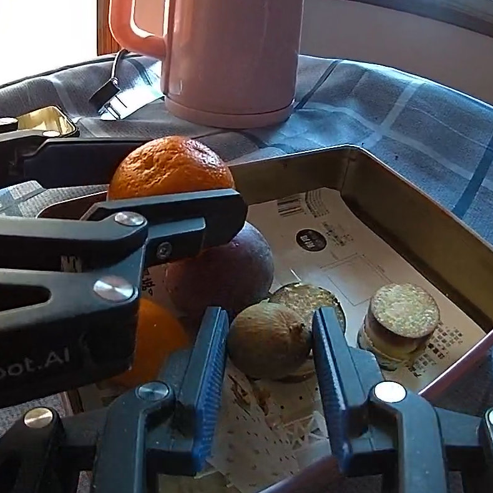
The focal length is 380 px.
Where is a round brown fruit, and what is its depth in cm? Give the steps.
Position in the image: (270, 336)
Endpoints: (262, 378), (276, 304)
Size in the image = √((276 − 262)² + (378 − 304)²) = 75 px
Physical size ≈ 2.4 cm
Distance from the camera = focal length × physical size ÷ size in the image = 380 × 2.4 ÷ 75 = 12.2 cm
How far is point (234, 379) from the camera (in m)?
0.15
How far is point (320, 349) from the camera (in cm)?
10.1
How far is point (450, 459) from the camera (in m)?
0.06
